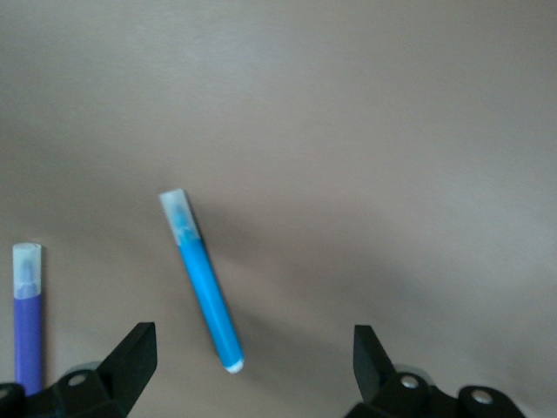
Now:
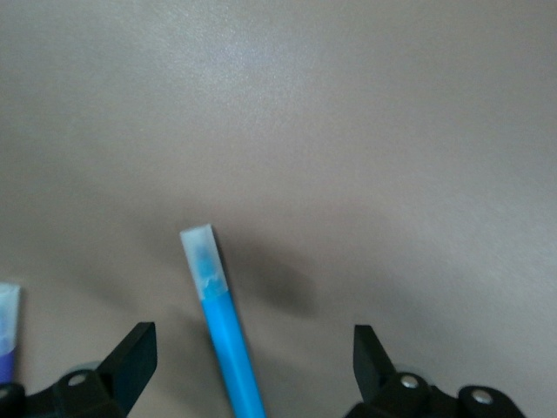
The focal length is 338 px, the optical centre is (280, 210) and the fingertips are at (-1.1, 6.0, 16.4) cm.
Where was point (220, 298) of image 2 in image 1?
[193, 244]
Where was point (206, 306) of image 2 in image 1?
[183, 251]
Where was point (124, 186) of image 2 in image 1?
[116, 162]
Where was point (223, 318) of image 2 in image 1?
[196, 259]
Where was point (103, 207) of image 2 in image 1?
[100, 179]
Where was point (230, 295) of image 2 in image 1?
[202, 243]
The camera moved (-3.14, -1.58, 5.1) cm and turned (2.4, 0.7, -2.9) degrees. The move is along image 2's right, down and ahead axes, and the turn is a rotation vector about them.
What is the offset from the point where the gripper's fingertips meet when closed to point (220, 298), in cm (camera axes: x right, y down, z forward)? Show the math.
In image 1: (193, 244)
Lens distortion: small
Corrected for the turn = (193, 244) rotated by (-2.4, -0.7, 2.9) degrees = (186, 254)
Disparity in y = 254 - 298 = -44 px
Pixels from centre = 254 - 210 = 44 px
Depth = (focal length · move down - pixels from centre · move ahead) / disparity = (338 · (-1.58) - 44 · 5.1) / (-44) = (-534.04 - 224.4) / (-44) = -758.44 / (-44) = 17.2 cm
Right of the camera = (x - centre x) · depth / focal length = (220 - 280) · 17.2 / 338 = -3.1 cm
Down from the camera = (y - centre y) · depth / focal length = (298 - 210) · 17.2 / 338 = 4.5 cm
From the fingertips = (right, down, depth) - fingertips = (-3.1, 4.5, 17.2) - (-1.1, 6.0, 16.4) = (-2.0, -1.5, 0.8) cm
Between the fingers? maybe
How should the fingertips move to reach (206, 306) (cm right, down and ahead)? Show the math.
In image 1: (183, 251)
Lens distortion: small
Corrected for the turn = (183, 251) rotated by (-2.4, -0.7, 2.9) degrees = (176, 260)
Disparity in y = 260 - 306 = -46 px
Pixels from centre = 260 - 210 = 50 px
Depth = (focal length · move down - pixels from centre · move ahead) / disparity = (338 · (-1.58) - 50 · 5.1) / (-46) = (-534.04 - 255) / (-46) = -789.04 / (-46) = 17.2 cm
Right of the camera = (x - centre x) · depth / focal length = (206 - 280) · 17.2 / 338 = -3.8 cm
Down from the camera = (y - centre y) · depth / focal length = (306 - 210) · 17.2 / 338 = 4.9 cm
From the fingertips = (right, down, depth) - fingertips = (-3.8, 4.9, 17.2) - (-1.1, 6.0, 16.4) = (-2.7, -1.1, 0.8) cm
Between the fingers? maybe
